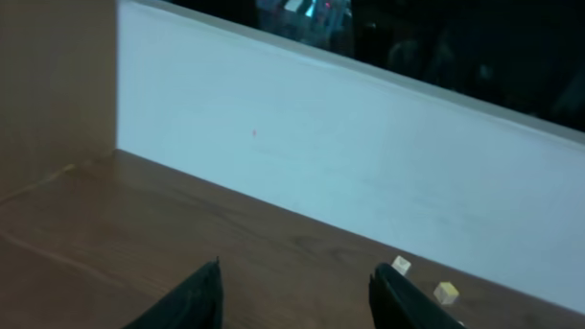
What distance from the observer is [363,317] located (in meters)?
0.547

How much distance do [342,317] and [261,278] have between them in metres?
0.159

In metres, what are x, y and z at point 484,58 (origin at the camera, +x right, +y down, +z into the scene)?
(0.416, -0.230, 0.663)

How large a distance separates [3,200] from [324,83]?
2.120 ft

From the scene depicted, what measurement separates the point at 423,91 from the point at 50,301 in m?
0.710

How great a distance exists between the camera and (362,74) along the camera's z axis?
61.6 centimetres

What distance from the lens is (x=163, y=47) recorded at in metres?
0.690

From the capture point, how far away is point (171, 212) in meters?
0.664

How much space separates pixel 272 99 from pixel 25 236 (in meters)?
0.507

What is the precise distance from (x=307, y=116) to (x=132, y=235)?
1.368ft

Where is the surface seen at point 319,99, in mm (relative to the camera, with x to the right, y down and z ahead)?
(58, -137, 655)

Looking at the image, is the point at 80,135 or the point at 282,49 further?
the point at 80,135

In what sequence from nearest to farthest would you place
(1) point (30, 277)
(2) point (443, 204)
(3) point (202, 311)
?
(3) point (202, 311) → (1) point (30, 277) → (2) point (443, 204)

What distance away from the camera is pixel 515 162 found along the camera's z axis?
0.613 m

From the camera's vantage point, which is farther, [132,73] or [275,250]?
[132,73]

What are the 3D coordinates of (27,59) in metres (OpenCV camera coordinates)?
(-0.448, -0.177, 0.531)

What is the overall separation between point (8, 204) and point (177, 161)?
13.10 inches

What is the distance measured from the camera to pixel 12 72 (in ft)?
1.697

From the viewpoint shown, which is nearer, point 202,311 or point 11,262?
point 202,311

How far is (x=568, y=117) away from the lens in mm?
670

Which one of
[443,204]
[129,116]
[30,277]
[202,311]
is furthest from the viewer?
[129,116]

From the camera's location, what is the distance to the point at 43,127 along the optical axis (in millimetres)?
604

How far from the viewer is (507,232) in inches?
26.41
